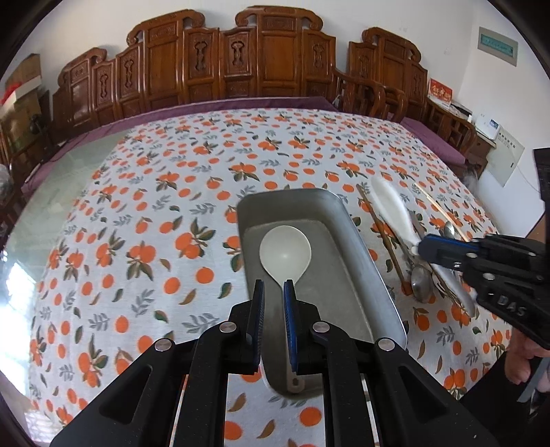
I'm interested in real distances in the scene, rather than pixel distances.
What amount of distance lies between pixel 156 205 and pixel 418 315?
40.3cm

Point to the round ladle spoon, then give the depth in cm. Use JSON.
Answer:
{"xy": [285, 252], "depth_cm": 23.2}

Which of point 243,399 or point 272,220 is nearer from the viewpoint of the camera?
point 243,399

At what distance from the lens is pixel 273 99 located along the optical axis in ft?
3.353

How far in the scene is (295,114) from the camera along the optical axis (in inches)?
22.65

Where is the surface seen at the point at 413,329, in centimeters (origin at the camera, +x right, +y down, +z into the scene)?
(16.3, 11.3, 19.1)

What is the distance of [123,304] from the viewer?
0.193m

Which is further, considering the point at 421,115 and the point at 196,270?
the point at 421,115

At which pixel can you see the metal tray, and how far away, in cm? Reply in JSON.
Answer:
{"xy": [362, 249], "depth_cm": 20.3}

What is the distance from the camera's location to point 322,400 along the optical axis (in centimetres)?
14.9

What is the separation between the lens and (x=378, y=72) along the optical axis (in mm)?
985

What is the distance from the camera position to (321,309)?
0.208 m

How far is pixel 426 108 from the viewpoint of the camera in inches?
42.85

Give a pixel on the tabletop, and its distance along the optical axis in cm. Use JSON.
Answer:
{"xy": [138, 213], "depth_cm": 28.5}

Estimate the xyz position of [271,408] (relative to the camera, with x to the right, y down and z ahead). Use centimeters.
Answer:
(-0.3, 15.8, 14.4)

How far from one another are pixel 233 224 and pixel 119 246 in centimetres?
17.3

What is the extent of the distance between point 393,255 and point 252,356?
25.7 cm

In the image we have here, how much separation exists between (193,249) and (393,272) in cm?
25.9

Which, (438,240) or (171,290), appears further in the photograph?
(171,290)

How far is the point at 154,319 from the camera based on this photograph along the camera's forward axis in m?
0.189
